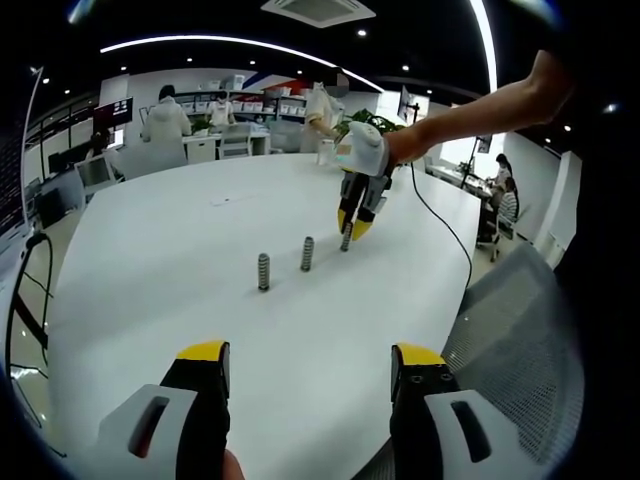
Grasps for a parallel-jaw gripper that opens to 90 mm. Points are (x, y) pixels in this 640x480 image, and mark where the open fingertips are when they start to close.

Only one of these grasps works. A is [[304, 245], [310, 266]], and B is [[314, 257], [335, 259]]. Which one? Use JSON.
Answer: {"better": "A", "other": "finger_hits_object"}

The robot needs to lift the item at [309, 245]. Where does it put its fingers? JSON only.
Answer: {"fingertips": [[295, 254], [318, 256]]}

